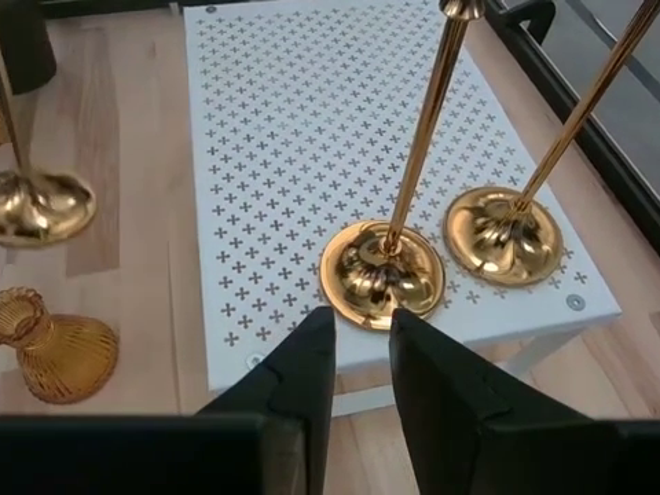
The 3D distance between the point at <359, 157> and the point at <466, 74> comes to 12cm.
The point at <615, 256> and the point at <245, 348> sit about 37cm from each other.
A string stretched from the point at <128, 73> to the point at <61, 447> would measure 58cm.
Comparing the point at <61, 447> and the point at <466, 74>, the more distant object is the point at <466, 74>.
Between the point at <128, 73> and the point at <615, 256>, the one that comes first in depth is the point at <615, 256>.
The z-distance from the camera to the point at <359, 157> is 28cm.
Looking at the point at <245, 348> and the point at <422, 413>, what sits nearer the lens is the point at <422, 413>.
